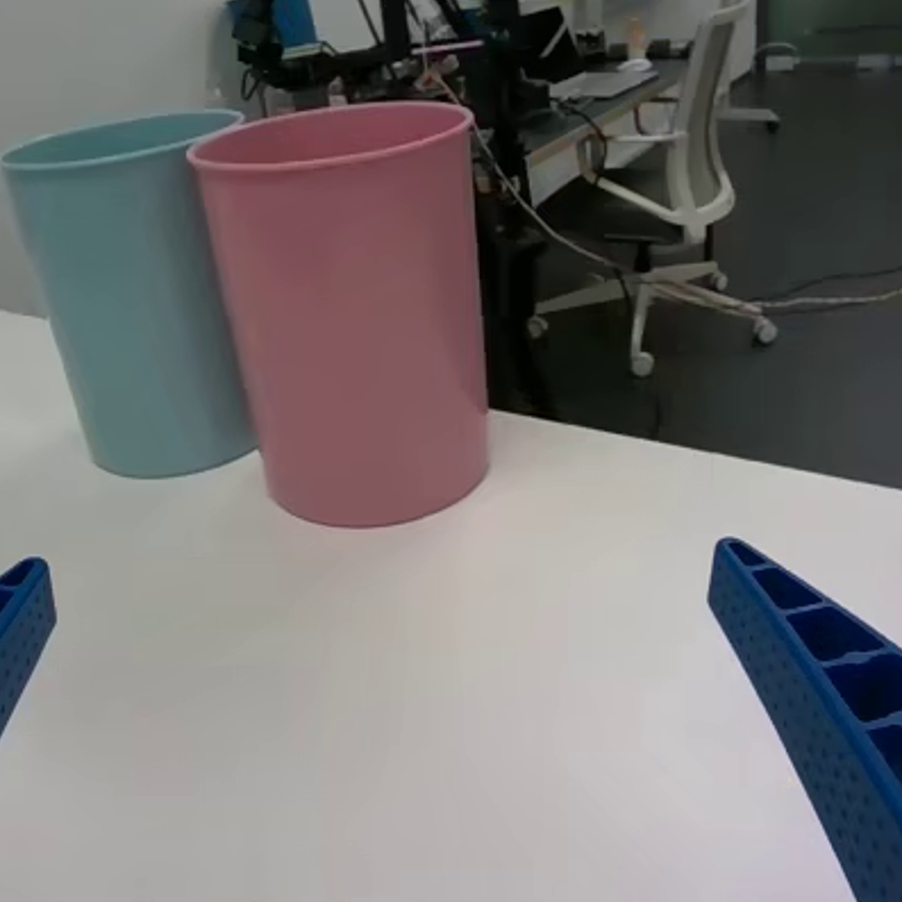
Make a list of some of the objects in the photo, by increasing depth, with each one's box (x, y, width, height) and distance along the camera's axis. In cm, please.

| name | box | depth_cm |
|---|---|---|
| pink plastic cup | [189, 102, 299, 425] | 45.5 |
| light blue plastic cup | [2, 109, 252, 368] | 53.7 |
| white office chair | [532, 0, 245, 377] | 240.5 |

